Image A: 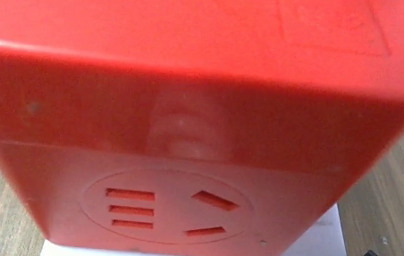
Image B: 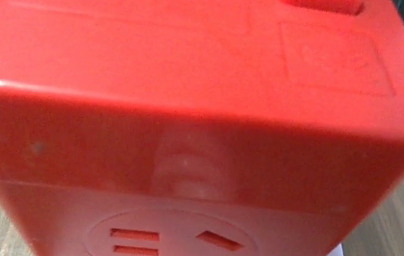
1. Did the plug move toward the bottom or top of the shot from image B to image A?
top
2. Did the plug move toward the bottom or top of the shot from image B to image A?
top
